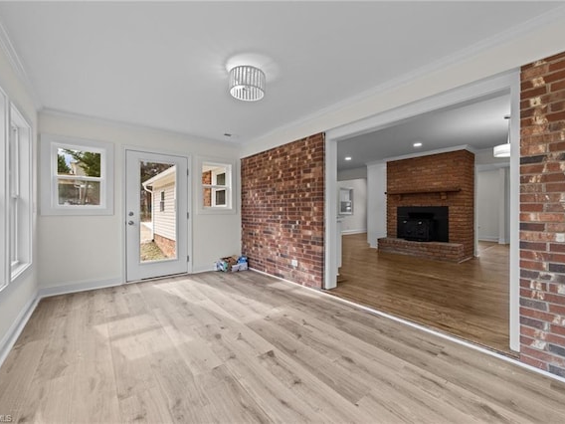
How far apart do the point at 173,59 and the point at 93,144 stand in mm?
2251

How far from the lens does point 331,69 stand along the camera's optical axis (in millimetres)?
2409

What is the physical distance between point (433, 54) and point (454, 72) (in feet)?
0.80

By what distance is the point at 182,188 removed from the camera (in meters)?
4.42

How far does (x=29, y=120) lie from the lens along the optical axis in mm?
2832

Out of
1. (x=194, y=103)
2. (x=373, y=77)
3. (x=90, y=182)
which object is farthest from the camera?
(x=90, y=182)

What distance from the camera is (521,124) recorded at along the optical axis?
1.84 m

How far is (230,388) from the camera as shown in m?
1.63

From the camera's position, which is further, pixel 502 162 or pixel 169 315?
pixel 502 162

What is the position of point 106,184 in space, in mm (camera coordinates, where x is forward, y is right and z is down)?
(3784, -2479, -388)

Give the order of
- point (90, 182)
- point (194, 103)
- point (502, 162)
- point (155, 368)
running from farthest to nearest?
1. point (502, 162)
2. point (90, 182)
3. point (194, 103)
4. point (155, 368)

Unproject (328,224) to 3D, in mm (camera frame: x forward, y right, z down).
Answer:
(3502, 618, 165)

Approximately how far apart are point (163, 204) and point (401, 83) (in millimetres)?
3787

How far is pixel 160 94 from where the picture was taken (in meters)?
2.91

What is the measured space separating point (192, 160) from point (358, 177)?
18.3 ft

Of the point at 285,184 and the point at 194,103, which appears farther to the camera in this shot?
the point at 285,184

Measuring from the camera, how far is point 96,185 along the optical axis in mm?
3771

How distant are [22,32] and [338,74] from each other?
2.46 metres

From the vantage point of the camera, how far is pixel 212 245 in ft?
15.7

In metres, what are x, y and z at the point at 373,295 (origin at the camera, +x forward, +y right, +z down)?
(3.31, 1.15, 1.05)

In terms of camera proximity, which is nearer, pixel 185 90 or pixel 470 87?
pixel 470 87

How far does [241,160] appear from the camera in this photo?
5130 mm

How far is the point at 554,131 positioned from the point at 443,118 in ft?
7.97
